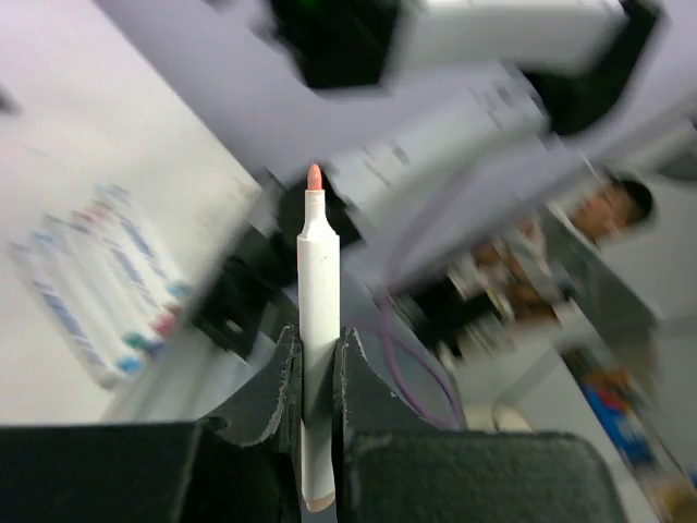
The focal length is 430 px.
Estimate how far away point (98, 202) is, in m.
0.354
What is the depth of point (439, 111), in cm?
39.0
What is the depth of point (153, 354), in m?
0.313
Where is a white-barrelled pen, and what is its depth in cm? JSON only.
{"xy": [318, 240], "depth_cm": 12.5}
